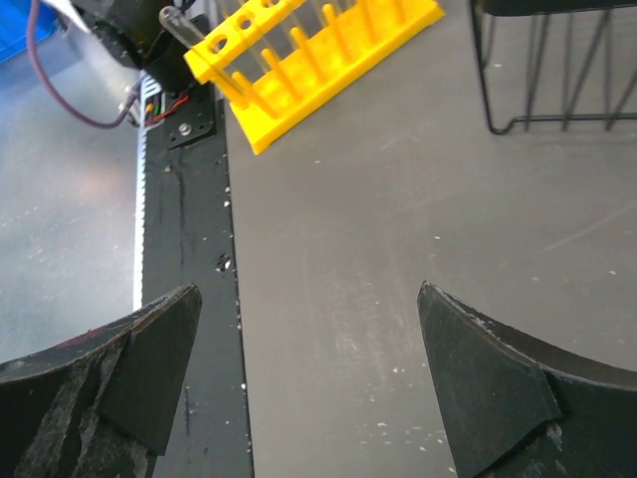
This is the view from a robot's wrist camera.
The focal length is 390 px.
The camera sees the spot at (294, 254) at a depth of 36.8 centimetres.
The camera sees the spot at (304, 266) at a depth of 36.0 centimetres.
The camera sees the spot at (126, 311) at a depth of 41.9 centimetres.
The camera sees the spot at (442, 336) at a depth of 12.2 centimetres.
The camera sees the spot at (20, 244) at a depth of 52.8 centimetres.
